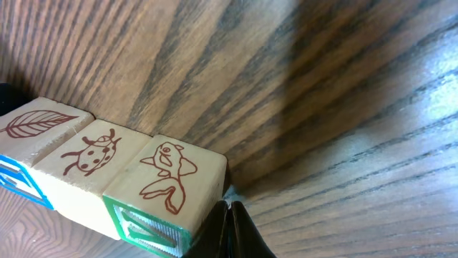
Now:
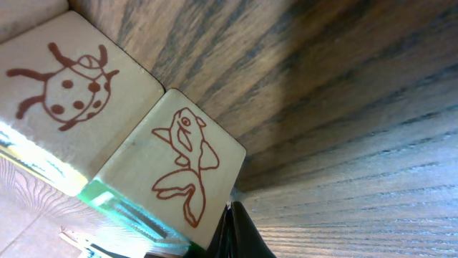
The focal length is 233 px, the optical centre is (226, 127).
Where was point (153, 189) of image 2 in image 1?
moved
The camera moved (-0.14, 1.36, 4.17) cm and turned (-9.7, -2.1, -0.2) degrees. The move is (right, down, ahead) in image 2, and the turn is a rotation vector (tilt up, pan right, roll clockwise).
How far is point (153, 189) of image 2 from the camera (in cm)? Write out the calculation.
Same point in image 1: it moved, so can't triangulate
Depth by eye ≈ 5.4 cm
